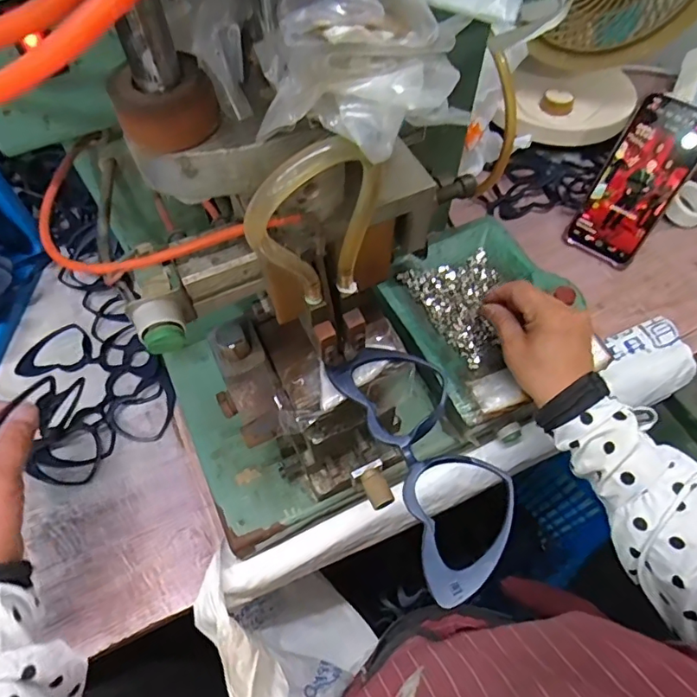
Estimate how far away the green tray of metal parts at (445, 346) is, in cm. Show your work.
Edges: (427, 248), (526, 400)
Actual size: about 17.0 cm
Size in the image = sqrt((526 - 427)^2 + (400 - 248)^2) = 181 px
Focal length: about 510 px
Distance = focal length * actual size / size in the image = 510 * 17.0 / 181 = 47.9 cm
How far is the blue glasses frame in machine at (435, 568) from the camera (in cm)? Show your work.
Edges: (366, 346), (480, 588)
Actual size: about 14.7 cm
Size in the image = sqrt((480 - 366)^2 + (588 - 346)^2) = 268 px
Distance = focal length * actual size / size in the image = 510 * 14.7 / 268 = 28.0 cm
